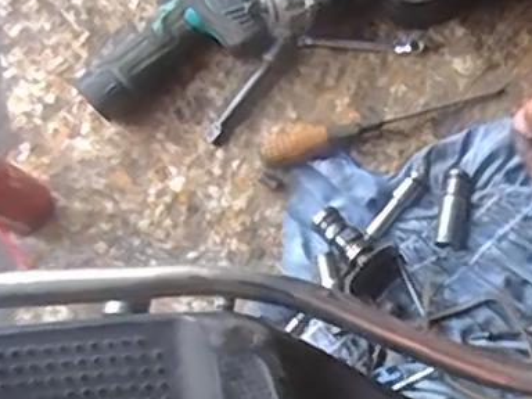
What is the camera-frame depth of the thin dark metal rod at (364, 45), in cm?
91.8
